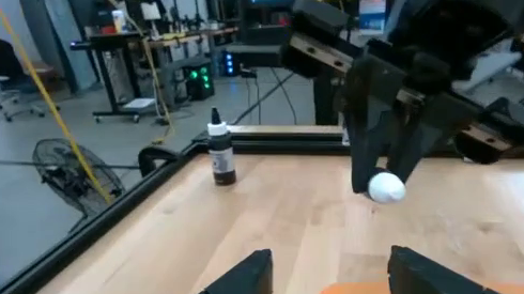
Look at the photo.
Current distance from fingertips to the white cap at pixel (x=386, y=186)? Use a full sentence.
From the fingertips, the distance to the white cap at pixel (x=386, y=186) comes to 8.6 centimetres.
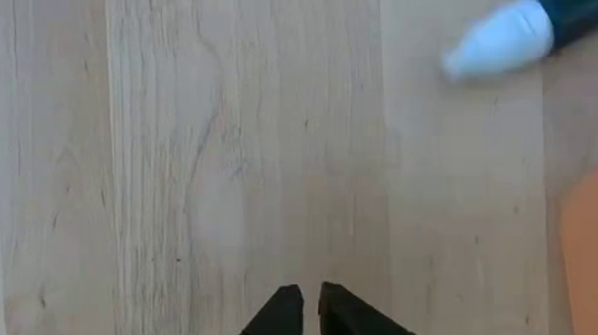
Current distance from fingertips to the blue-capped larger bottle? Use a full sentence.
From the fingertips, the distance to the blue-capped larger bottle comes to 9.5 centimetres.
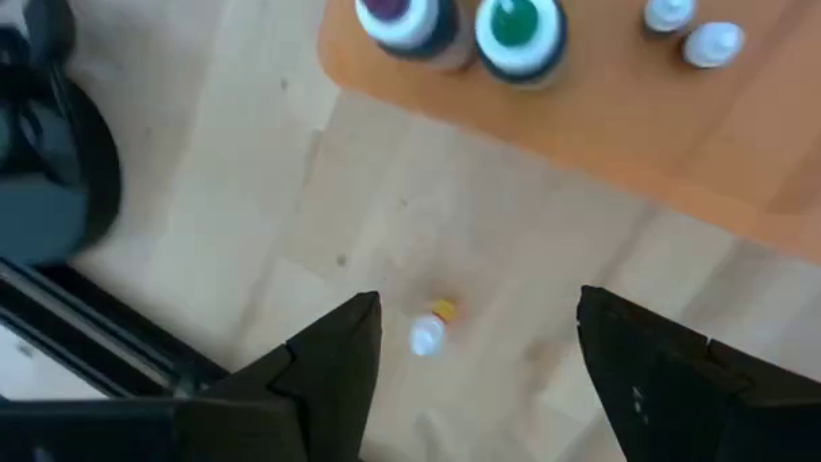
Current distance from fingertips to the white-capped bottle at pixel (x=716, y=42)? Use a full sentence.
From the fingertips, the distance to the white-capped bottle at pixel (x=716, y=42) comes to 16.2 centimetres.
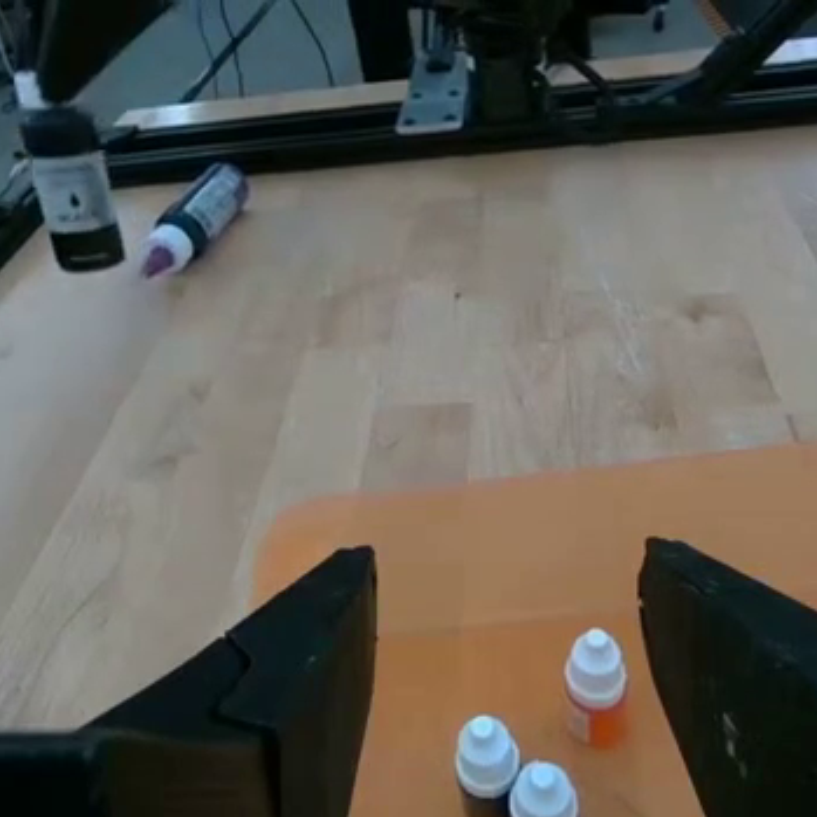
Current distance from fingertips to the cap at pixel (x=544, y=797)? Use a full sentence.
From the fingertips, the distance to the cap at pixel (x=544, y=797) comes to 11.4 centimetres.
